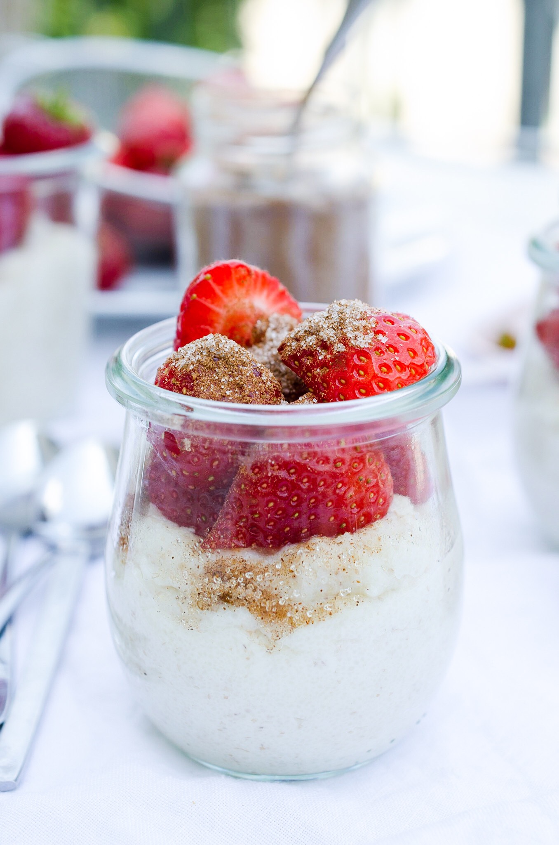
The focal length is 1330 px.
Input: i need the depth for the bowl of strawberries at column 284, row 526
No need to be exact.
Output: 10 inches
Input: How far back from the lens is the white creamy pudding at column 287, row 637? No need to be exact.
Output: 10 inches
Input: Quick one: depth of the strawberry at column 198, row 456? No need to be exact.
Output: 10 inches
